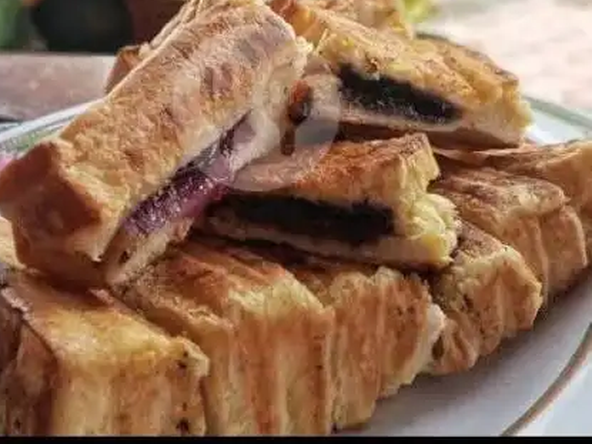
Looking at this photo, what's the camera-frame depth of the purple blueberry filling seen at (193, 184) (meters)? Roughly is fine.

Roughly 0.43 m.

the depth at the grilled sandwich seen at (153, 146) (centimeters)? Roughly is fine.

It's roughly 41 cm from the lens.

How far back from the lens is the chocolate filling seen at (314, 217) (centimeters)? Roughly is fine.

Looks like 44 cm.

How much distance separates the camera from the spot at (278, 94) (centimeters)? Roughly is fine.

45 cm or so.

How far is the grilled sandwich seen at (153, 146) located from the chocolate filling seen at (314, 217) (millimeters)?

They're about 53 mm apart.

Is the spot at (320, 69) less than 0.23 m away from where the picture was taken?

Nope

